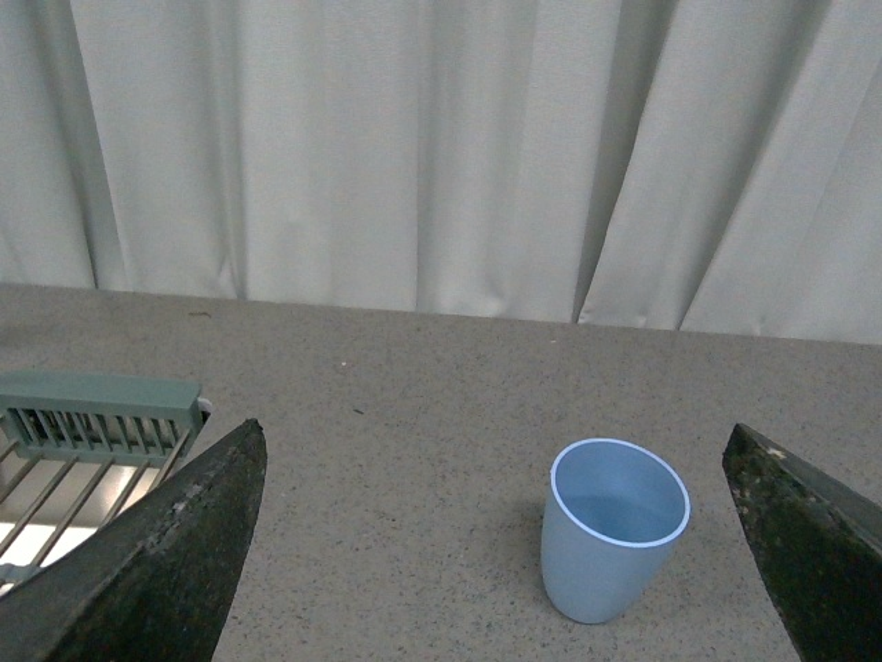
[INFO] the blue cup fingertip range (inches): 11.7
